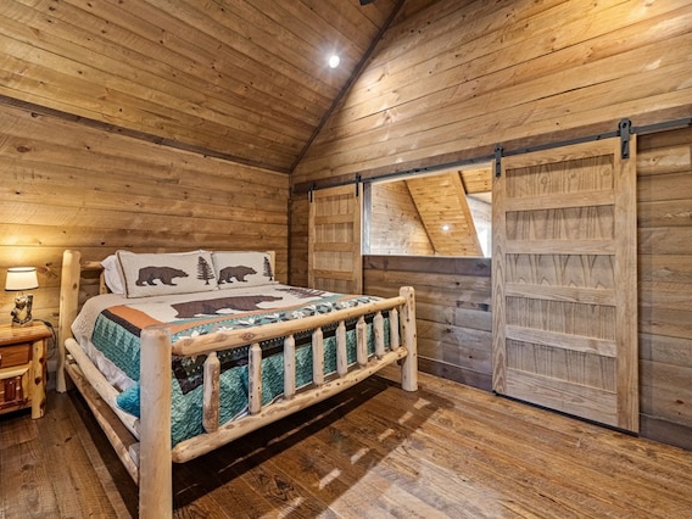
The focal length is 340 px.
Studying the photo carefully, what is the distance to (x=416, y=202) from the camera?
18.6 ft

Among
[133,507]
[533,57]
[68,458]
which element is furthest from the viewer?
[533,57]

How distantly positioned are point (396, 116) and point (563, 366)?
95.2 inches

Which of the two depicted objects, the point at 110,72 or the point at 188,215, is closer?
the point at 110,72

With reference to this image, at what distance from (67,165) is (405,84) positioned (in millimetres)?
2873

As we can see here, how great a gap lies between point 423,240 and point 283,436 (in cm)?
466

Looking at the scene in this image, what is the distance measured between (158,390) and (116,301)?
57.7 inches

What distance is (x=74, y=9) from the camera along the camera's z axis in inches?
83.5

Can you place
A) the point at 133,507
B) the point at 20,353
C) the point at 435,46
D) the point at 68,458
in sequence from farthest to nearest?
the point at 435,46, the point at 20,353, the point at 68,458, the point at 133,507

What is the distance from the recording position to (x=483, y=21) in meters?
2.67

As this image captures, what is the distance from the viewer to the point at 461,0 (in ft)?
9.18

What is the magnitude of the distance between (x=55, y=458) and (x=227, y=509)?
3.36 feet

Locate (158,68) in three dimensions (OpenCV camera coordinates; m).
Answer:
(-1.45, -1.48, 2.62)

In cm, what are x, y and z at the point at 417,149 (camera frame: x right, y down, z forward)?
(62, -97, 302)

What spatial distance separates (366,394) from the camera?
253 cm

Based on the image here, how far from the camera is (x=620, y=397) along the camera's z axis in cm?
206

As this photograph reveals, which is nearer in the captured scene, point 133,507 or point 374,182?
point 133,507

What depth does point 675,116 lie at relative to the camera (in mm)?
1921

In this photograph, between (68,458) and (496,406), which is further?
(496,406)

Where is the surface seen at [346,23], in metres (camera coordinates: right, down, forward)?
(0.00, -2.13, 3.10)

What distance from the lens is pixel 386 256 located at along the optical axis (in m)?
3.32

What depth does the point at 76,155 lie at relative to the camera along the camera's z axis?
8.63ft

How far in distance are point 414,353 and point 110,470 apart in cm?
193
